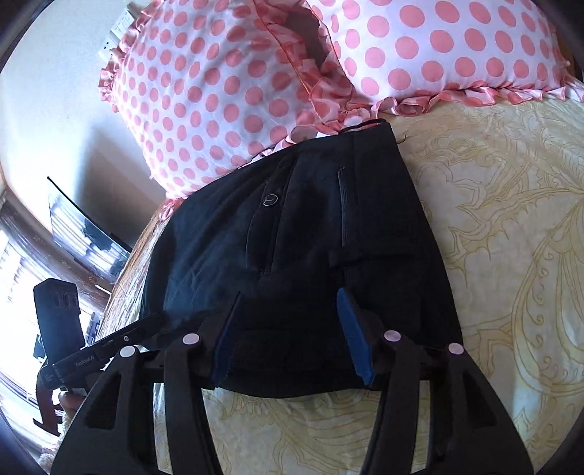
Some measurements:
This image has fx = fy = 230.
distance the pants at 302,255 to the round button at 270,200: 73 mm
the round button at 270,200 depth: 193 mm
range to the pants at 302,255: 140 mm
